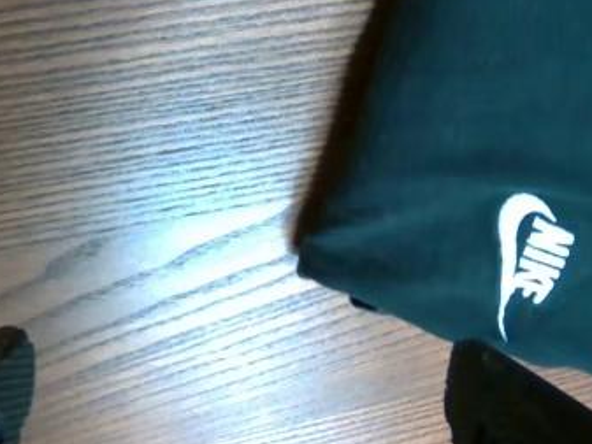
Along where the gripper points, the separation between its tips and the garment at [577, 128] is 10.1 centimeters.
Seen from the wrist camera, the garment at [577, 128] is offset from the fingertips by 11.0 centimeters to the right.
